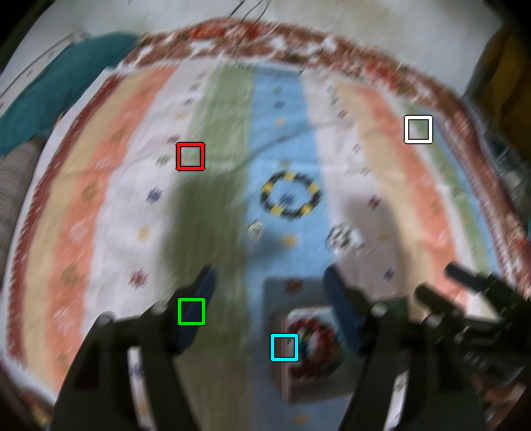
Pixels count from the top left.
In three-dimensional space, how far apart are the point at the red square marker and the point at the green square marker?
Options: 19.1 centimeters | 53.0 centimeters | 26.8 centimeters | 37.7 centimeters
26.8 centimeters
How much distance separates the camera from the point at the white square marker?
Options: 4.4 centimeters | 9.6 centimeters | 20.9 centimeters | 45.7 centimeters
45.7 centimeters
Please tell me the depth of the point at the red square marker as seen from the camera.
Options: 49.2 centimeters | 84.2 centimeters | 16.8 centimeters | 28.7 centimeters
28.7 centimeters
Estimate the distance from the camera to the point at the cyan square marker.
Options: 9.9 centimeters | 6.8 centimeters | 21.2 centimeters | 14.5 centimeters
14.5 centimeters
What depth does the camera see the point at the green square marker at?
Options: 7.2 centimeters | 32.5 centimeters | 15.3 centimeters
7.2 centimeters
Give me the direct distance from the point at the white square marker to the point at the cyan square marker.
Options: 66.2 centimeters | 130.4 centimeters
66.2 centimeters
